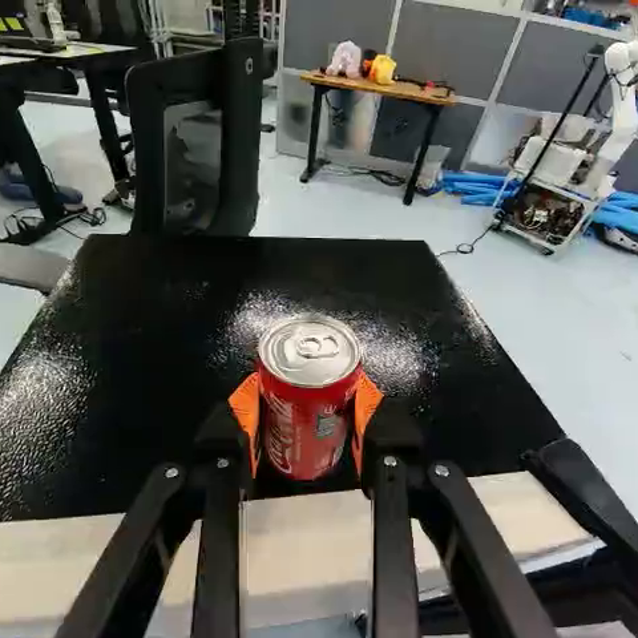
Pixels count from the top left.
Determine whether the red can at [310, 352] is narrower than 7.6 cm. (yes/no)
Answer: Yes
